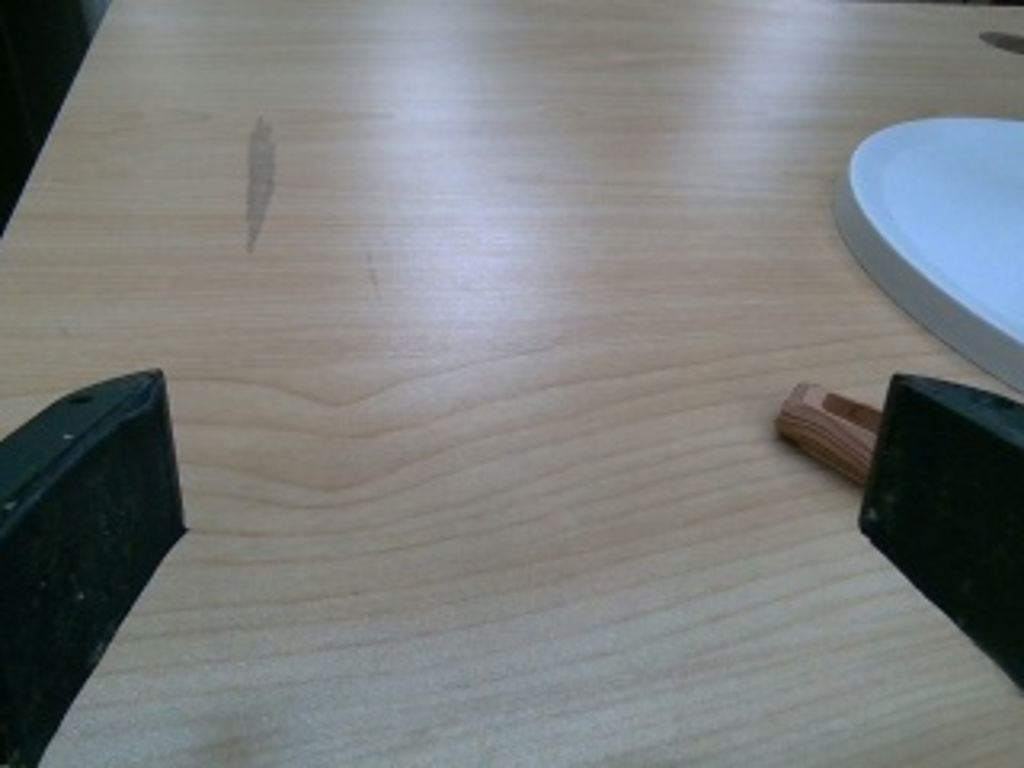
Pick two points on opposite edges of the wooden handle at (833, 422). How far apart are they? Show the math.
Actual span ≈ 1.6 cm
Opposite edges: (816, 459), (847, 396)
Apparent span = √((847 − 816)² + (459 − 396)²) = 70 px
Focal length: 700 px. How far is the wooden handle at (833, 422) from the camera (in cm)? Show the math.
Distance = focal length × actual span / apparent span = 700 × 1.6 / 70 = 16.0 cm
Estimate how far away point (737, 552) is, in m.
0.14
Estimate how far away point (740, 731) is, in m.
0.12
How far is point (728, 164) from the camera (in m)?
0.28
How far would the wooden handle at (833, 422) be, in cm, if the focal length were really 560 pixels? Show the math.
Distance = focal length × actual span / apparent span = 560 × 1.6 / 70 = 12.8 cm
